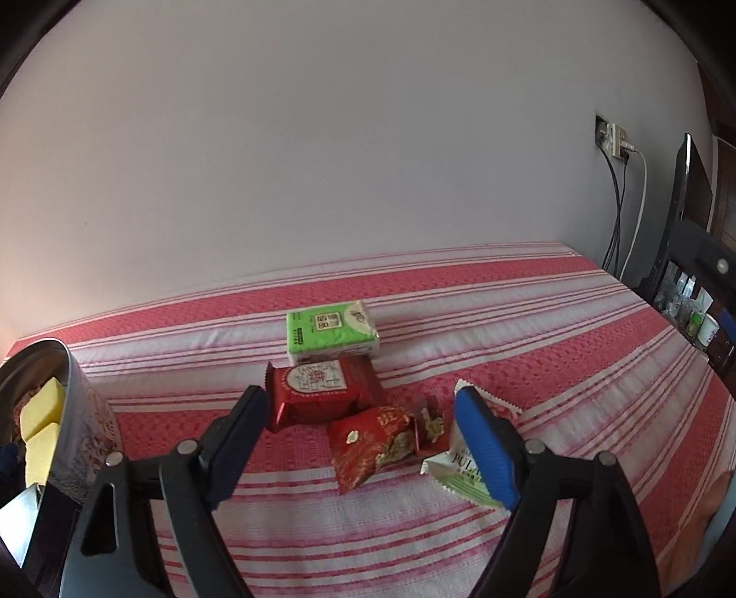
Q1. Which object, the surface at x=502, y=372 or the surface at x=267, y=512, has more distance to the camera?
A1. The surface at x=502, y=372 is the more distant one.

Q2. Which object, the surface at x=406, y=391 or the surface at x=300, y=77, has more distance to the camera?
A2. The surface at x=300, y=77 is the more distant one.

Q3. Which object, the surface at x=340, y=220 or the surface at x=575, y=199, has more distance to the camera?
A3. The surface at x=575, y=199 is the more distant one.

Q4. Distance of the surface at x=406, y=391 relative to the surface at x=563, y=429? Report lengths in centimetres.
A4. ~12.3 centimetres

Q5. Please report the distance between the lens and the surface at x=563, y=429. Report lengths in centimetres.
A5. Close to 15.0 centimetres.

